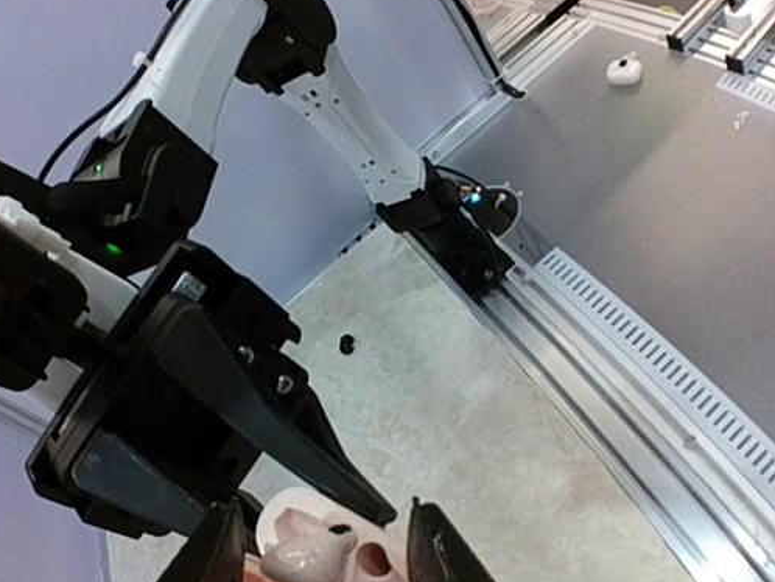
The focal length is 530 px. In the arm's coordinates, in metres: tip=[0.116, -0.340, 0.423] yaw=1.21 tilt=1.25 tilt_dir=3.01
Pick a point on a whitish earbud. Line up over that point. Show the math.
Whitish earbud: at (304, 562)
Spot straight below the gripper: (352, 538)
Offset right in the image: about -0.009 m
Offset up in the image: about -0.005 m
Image right, in the arm's axes = (cos(yaw), sin(yaw)) = (cos(1.21), sin(1.21)) = (0.353, 0.936)
Image up, in the arm's axes = (-sin(yaw), cos(yaw)) = (-0.936, 0.353)
Move = offset right * image right + offset up * image up = -0.009 * (0.353, 0.936) + (-0.005) * (-0.936, 0.353) = (0.002, -0.010) m
Goal = tip + move = (0.116, -0.340) + (0.002, -0.010) = (0.118, -0.350) m
Length of the move = sqrt(0.002^2 + (-0.010)^2) = 0.010 m
Lined up to begin with (within 0.02 m)? 0.010 < 0.02, so yes
